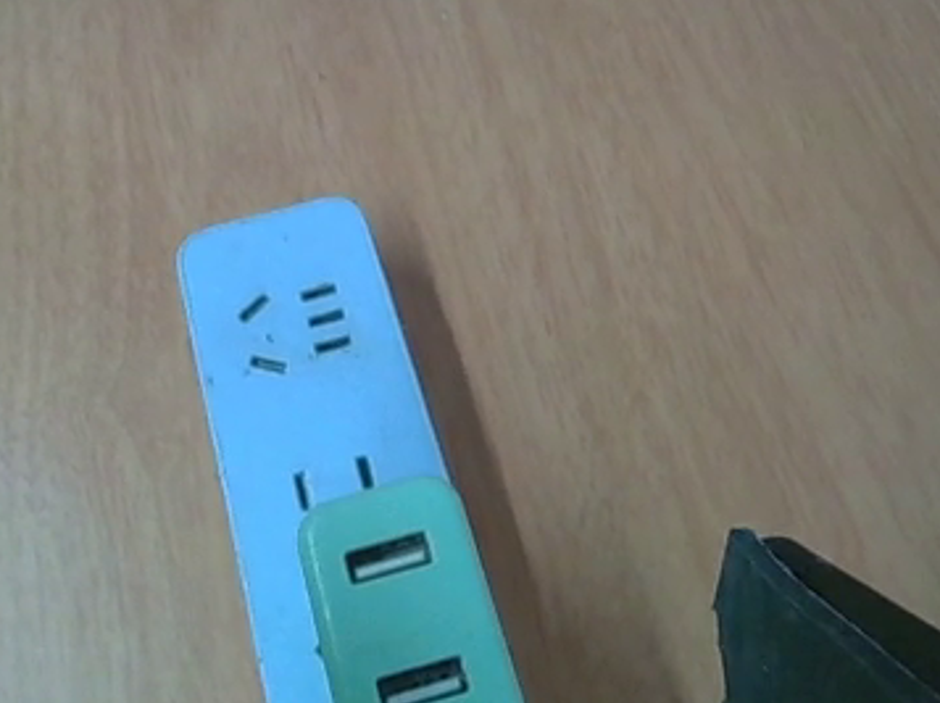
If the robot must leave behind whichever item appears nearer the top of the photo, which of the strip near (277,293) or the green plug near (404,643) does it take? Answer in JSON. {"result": "the green plug"}
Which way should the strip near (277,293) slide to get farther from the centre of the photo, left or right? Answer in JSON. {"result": "left"}
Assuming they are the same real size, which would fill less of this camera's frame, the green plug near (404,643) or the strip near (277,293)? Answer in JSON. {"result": "the strip"}
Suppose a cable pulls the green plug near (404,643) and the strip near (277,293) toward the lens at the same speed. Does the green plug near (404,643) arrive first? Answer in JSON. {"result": "yes"}
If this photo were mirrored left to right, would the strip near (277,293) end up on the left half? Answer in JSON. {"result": "no"}
